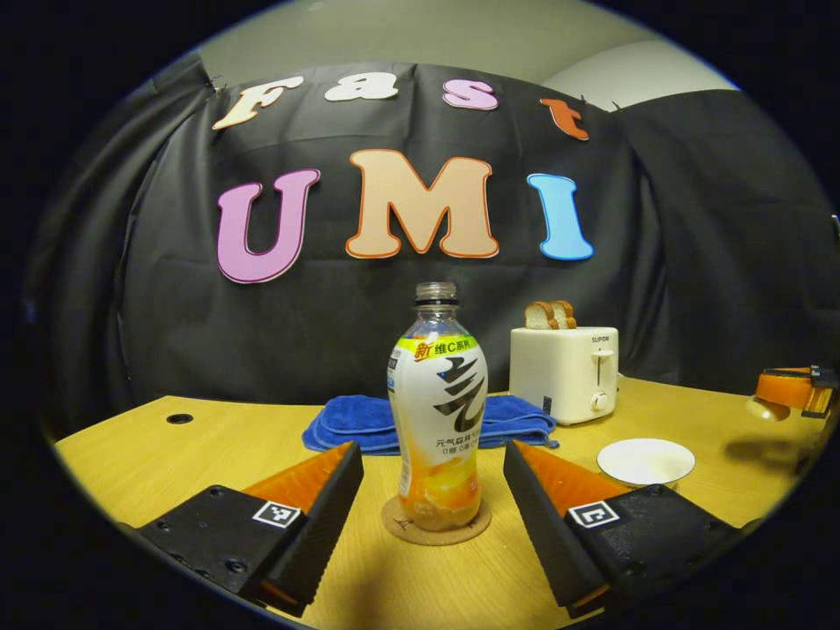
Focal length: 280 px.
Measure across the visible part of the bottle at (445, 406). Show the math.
True size ≈ 5.7 cm
Opposite edges: (391, 406), (483, 406)
Apparent size = 483 − 391 = 92 px
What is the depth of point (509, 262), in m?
0.665
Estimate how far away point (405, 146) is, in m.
0.639
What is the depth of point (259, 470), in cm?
21.5
